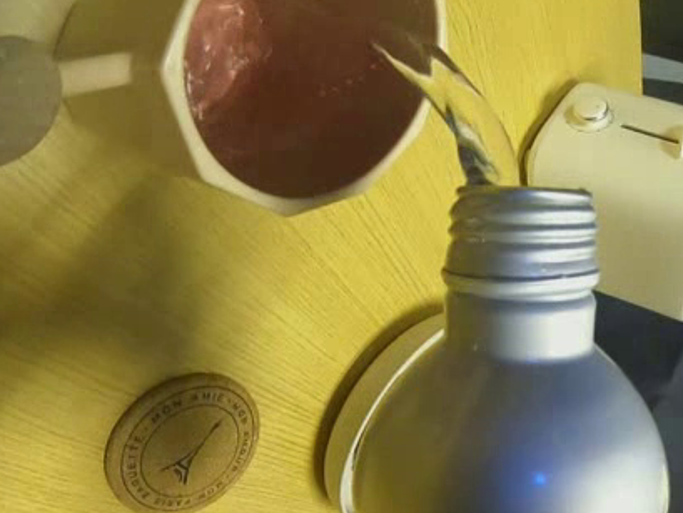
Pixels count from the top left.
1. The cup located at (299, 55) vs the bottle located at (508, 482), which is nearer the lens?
The bottle is nearer.
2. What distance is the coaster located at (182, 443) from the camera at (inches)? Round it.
The coaster located at (182, 443) sits about 9 inches away.
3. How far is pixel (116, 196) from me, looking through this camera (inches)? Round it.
The camera is 7 inches from pixel (116, 196).
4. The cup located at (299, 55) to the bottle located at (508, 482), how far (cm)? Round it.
About 14 centimetres, straight-line.
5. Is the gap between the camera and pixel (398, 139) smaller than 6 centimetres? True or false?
false
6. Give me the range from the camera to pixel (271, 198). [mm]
Maybe 111 millimetres.
